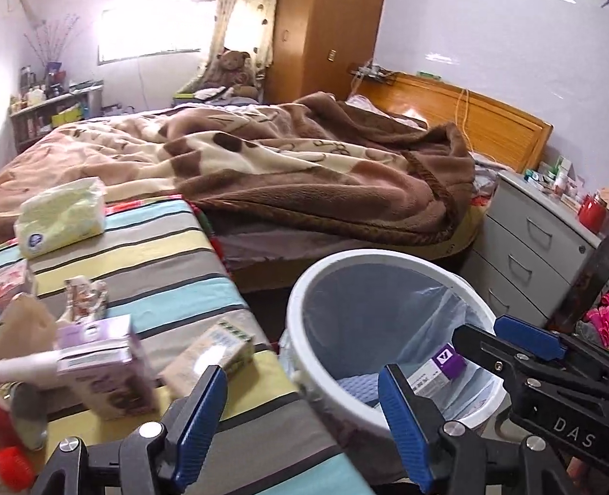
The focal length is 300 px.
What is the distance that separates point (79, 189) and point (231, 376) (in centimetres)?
33.0

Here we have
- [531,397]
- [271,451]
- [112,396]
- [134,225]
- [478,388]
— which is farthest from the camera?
[134,225]

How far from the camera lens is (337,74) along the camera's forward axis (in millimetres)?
1847

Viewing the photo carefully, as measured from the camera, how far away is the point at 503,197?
0.787 meters

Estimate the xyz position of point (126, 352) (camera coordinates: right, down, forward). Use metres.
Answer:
(-0.098, 0.054, 0.135)

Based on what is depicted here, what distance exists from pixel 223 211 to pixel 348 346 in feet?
1.013

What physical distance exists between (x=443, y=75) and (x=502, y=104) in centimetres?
50.3

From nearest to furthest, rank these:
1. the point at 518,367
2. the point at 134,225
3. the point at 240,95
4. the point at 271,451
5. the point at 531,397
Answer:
the point at 531,397 → the point at 518,367 → the point at 271,451 → the point at 134,225 → the point at 240,95

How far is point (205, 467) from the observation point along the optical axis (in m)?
0.143

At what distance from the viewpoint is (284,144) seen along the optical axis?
90.7 cm

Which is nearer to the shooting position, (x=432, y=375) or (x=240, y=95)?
(x=432, y=375)

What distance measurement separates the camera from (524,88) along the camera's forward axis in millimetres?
963

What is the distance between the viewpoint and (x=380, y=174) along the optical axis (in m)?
0.777

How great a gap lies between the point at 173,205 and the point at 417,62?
181.4cm

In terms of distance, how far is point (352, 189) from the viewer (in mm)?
614

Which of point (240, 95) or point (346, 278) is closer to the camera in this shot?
point (346, 278)

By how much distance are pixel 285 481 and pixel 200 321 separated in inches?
5.96

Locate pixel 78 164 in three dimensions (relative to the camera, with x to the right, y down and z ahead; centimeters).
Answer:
(-66.4, -27.8, 68.3)

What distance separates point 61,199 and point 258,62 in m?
2.438

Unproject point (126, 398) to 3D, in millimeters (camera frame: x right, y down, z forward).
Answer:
(-113, 90, 145)

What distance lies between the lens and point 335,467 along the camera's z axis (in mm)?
155

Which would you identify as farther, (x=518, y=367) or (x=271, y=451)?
(x=271, y=451)

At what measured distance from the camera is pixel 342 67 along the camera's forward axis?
6.024 feet
